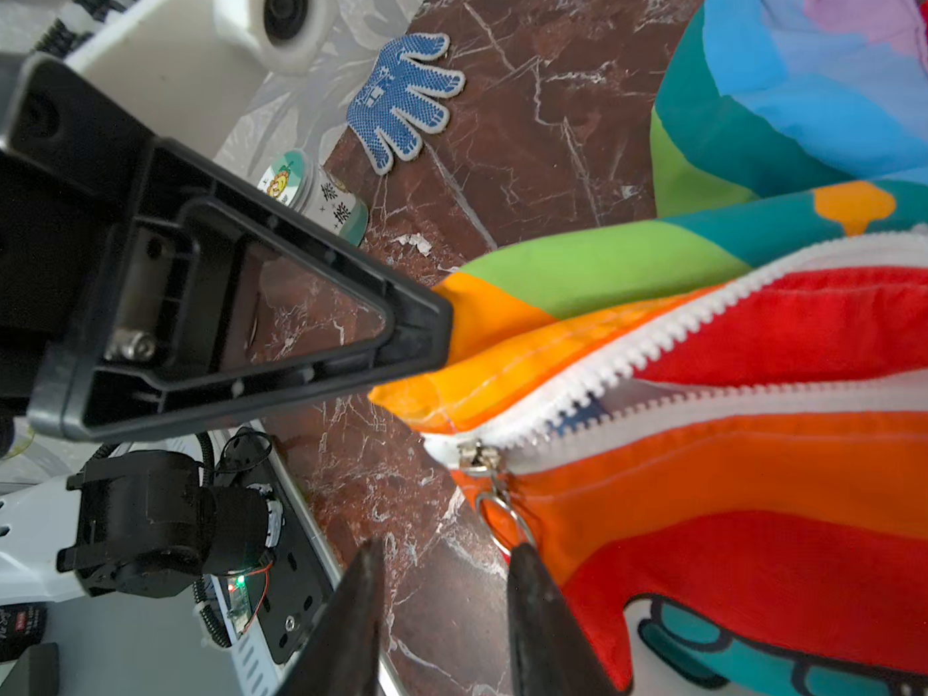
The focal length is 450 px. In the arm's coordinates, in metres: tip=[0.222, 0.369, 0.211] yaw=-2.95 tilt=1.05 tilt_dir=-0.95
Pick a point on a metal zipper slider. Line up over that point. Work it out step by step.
Metal zipper slider: at (480, 458)
Spot straight below the gripper: (654, 544)
Error right in the image: about 0.002 m
Error up in the image: about 0.021 m
Image right, in the arm's axes = (cos(yaw), sin(yaw)) = (cos(-2.95), sin(-2.95)) = (-0.982, -0.190)
Image up, in the arm's axes = (-sin(yaw), cos(yaw)) = (0.190, -0.982)
Move = error right * image right + error up * image up = 0.002 * (-0.982, -0.190) + 0.021 * (0.190, -0.982) = (0.002, -0.021) m
New position = tip + move = (0.222, 0.369) + (0.002, -0.021) = (0.224, 0.348) m
Length of the move = sqrt(0.002^2 + (-0.021)^2) = 0.021 m
Lined up to begin with (within 0.02 m)? 0.021 >= 0.02, so no
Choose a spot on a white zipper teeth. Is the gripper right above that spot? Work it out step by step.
White zipper teeth: at (520, 428)
Spot straight below the gripper: (654, 544)
Error right in the image: about 0.017 m, after correcting for the viewing angle (in raw pixels, the point is left of the landing spot)
Error up in the image: about 0.026 m
Image right, in the arm's axes = (cos(yaw), sin(yaw)) = (cos(-2.95), sin(-2.95)) = (-0.982, -0.190)
Image up, in the arm's axes = (-sin(yaw), cos(yaw)) = (0.190, -0.982)
Move = error right * image right + error up * image up = 0.017 * (-0.982, -0.190) + 0.026 * (0.190, -0.982) = (-0.012, -0.029) m
New position = tip + move = (0.222, 0.369) + (-0.012, -0.029) = (0.210, 0.340) m
Length of the move = sqrt((-0.012)^2 + (-0.029)^2) = 0.031 m
Lined up (within 0.02 m)? 0.031 >= 0.02, so no
